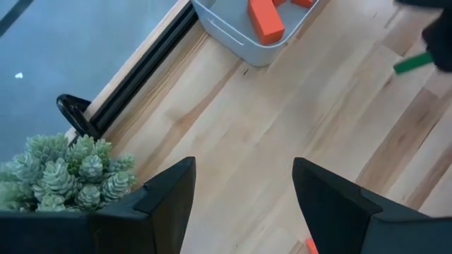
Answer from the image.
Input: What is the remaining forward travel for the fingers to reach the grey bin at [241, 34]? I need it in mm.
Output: 188 mm
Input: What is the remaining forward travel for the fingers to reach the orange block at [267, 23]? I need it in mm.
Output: 235 mm
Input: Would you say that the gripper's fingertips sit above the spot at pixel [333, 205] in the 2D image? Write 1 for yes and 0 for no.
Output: 1
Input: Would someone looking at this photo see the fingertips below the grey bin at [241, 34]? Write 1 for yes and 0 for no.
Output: 1
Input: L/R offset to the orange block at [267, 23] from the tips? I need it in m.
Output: right by 0.042 m
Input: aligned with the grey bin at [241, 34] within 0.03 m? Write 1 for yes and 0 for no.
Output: 0
